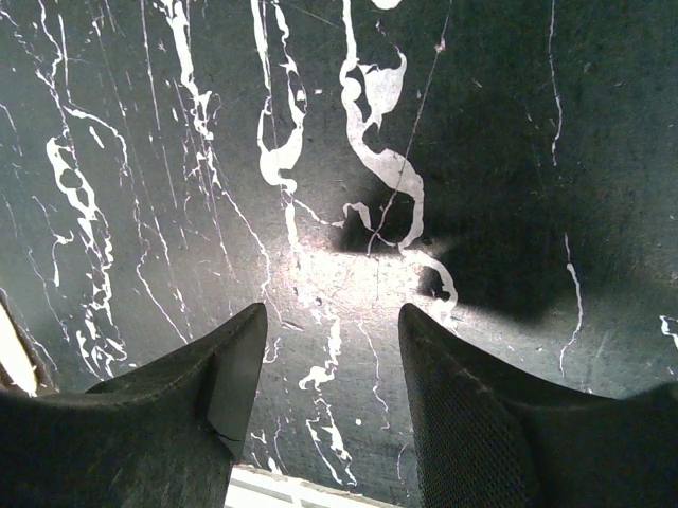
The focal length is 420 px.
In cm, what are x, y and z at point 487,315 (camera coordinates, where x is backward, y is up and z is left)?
(-15.2, -2.1, -5.4)

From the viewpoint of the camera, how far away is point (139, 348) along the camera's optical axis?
25.0cm

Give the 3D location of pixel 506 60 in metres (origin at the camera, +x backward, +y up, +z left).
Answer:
(-0.119, 0.057, -0.048)

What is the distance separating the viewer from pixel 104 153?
0.197 meters

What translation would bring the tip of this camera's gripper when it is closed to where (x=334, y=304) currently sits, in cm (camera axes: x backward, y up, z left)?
(-2.9, 0.0, 0.0)

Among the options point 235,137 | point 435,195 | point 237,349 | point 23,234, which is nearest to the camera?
point 237,349

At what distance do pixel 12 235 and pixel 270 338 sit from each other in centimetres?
18.8

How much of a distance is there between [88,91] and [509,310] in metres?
0.202

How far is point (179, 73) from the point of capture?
0.536ft

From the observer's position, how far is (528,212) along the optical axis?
132 millimetres

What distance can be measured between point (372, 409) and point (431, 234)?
9.2 centimetres

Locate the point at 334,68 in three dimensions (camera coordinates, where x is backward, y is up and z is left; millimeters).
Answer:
(-139, 64, 2)

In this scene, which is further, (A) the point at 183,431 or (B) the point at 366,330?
(B) the point at 366,330

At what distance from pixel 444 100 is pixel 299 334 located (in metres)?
0.118

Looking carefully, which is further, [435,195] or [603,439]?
[435,195]

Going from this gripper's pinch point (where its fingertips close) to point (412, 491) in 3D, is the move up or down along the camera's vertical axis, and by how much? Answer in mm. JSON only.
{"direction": "down", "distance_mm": 96}

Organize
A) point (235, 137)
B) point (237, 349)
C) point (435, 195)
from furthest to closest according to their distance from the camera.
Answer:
point (235, 137) → point (435, 195) → point (237, 349)

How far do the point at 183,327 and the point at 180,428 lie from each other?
0.552 ft

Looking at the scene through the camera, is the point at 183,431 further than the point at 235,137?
No

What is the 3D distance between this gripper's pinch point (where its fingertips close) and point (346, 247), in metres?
0.029

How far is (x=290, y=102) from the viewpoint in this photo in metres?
0.150

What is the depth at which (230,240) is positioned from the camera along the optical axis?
187 mm

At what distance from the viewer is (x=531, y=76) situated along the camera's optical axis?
0.387 feet

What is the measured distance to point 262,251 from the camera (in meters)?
0.182

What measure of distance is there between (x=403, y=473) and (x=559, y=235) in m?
0.139

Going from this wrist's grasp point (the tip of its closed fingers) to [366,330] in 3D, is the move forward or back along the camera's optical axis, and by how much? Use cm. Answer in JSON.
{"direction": "forward", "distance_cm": 2.8}

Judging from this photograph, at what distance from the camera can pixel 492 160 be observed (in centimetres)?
13.1
